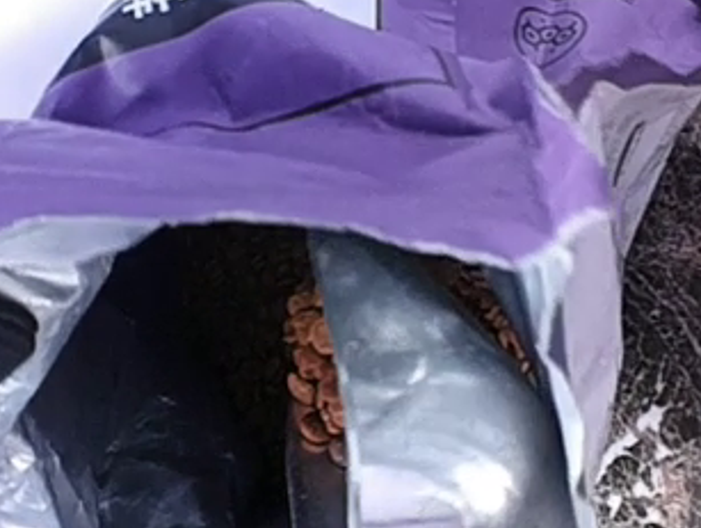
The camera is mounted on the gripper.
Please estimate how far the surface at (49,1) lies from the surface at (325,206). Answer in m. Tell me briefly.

Somewhere around 0.550 m.

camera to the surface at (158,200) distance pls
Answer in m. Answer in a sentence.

I'd say 0.086 m.

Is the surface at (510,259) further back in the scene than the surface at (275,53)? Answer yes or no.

No

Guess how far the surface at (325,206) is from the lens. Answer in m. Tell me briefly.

0.083 m.

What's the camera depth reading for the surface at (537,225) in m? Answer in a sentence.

It's about 0.081 m away.

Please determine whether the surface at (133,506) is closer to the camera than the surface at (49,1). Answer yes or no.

Yes

